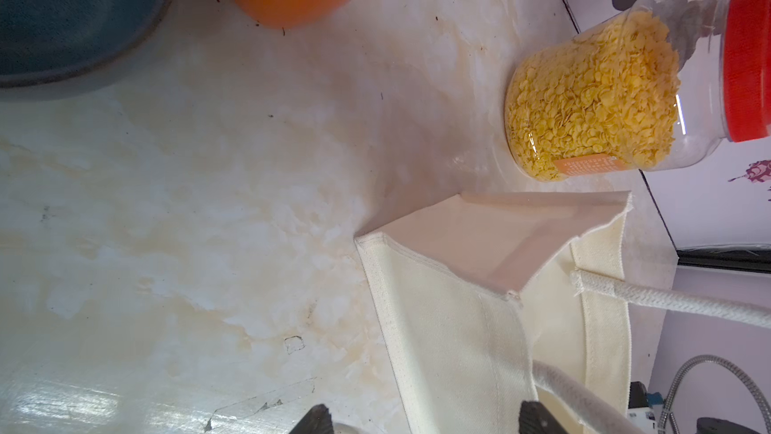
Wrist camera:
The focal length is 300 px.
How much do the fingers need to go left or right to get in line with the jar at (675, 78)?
19.4 centimetres to the right
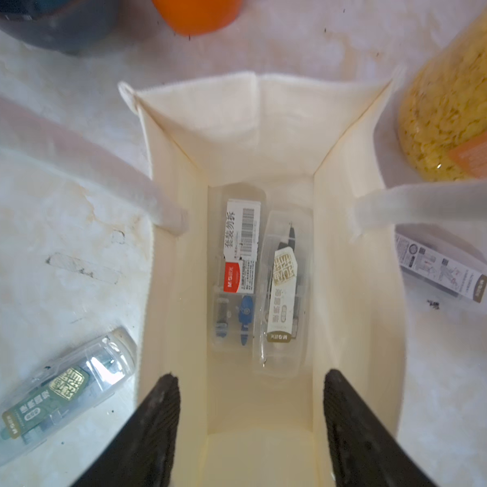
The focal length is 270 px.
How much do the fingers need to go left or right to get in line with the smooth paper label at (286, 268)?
3.0 centimetres to the right
